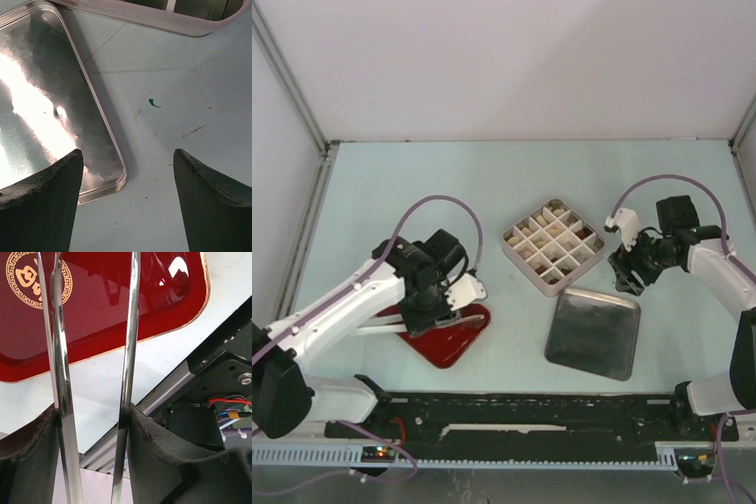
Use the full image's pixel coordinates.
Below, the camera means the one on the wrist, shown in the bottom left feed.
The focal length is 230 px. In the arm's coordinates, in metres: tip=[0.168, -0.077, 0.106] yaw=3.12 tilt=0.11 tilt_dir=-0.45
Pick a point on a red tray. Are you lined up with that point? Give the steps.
Red tray: at (112, 315)
Where the gripper would land: (104, 319)
Offset right in the picture ~ 0.007 m
Offset up in the picture ~ 0.005 m
Picture right, in the arm's axes = (cos(yaw), sin(yaw)) = (cos(3.12), sin(3.12)) = (-1.000, 0.022)
Picture up, in the arm's axes = (-sin(yaw), cos(yaw)) = (-0.022, -1.000)
Move = offset right * picture right + offset up * picture up = 0.007 * (-1.000, 0.022) + 0.005 * (-0.022, -1.000) = (-0.007, -0.005) m
New position = tip + move = (0.168, -0.077) + (-0.007, -0.005) = (0.161, -0.082) m
Distance to move = sqrt((-0.007)**2 + (-0.005)**2) = 0.009 m
Lined up (within 0.02 m)? 0.009 < 0.02, so yes
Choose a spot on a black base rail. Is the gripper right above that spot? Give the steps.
Black base rail: at (240, 373)
Where the gripper would land: (104, 319)
Offset right in the picture ~ 0.152 m
Offset up in the picture ~ -0.058 m
Picture right, in the arm's axes = (cos(yaw), sin(yaw)) = (cos(3.12), sin(3.12)) = (-1.000, 0.022)
Picture up, in the arm's axes = (-sin(yaw), cos(yaw)) = (-0.022, -1.000)
Move = offset right * picture right + offset up * picture up = 0.152 * (-1.000, 0.022) + (-0.058) * (-0.022, -1.000) = (-0.151, 0.061) m
New position = tip + move = (0.168, -0.077) + (-0.151, 0.061) = (0.017, -0.016) m
Distance to move = sqrt((-0.151)**2 + 0.061**2) = 0.163 m
Lined up (within 0.02 m)? 0.163 >= 0.02, so no
